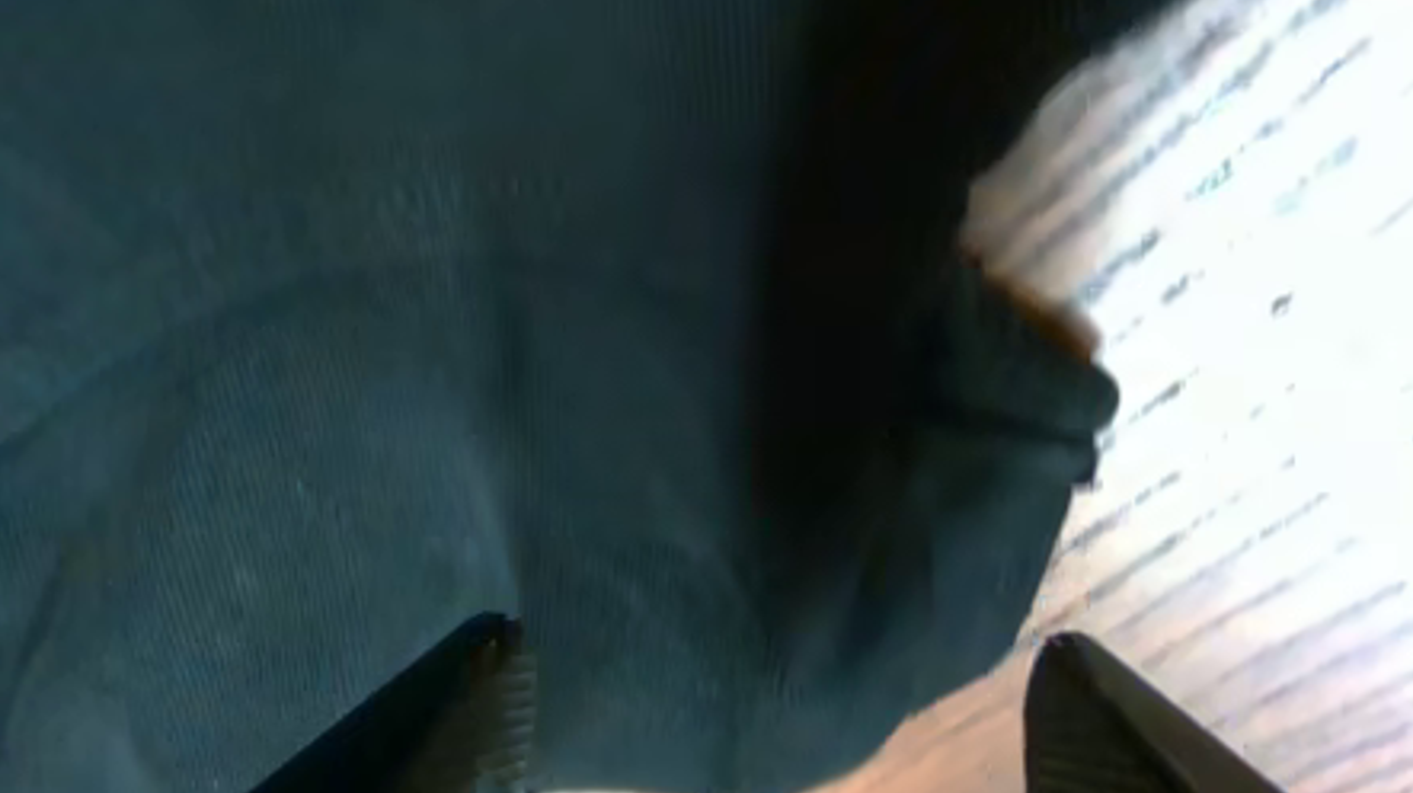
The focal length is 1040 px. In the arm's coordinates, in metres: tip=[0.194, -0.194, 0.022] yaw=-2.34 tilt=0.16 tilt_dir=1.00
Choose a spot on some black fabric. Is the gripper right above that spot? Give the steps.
Black fabric: pixel (394, 87)
Where the gripper would land: (815, 488)
Gap right in the image ~ -0.044 m
Gap up in the image ~ 0.044 m
Image right, in the arm's axes = (cos(yaw), sin(yaw)) = (cos(-2.34), sin(-2.34)) = (-0.696, -0.718)
Image up, in the arm's axes = (-sin(yaw), cos(yaw)) = (0.718, -0.696)
Move = gap right * image right + gap up * image up = -0.044 * (-0.696, -0.718) + 0.044 * (0.718, -0.696) = (0.062, 0.001) m
Goal = tip + move = (0.194, -0.194) + (0.062, 0.001) = (0.256, -0.193) m
Length of the move = sqrt(0.062**2 + 0.001**2) = 0.062 m
Lined up (within 0.02 m)? 0.062 >= 0.02, so no
